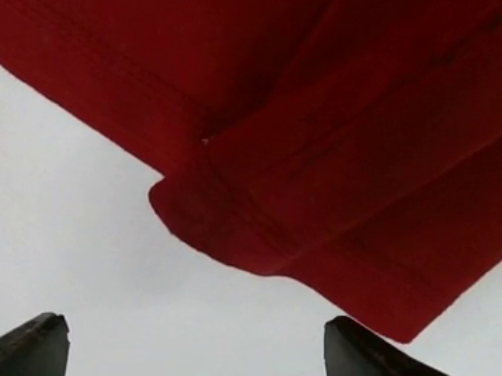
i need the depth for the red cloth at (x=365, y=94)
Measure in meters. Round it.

0.12 meters

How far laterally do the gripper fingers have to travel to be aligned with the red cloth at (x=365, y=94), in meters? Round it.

right: 0.04 meters

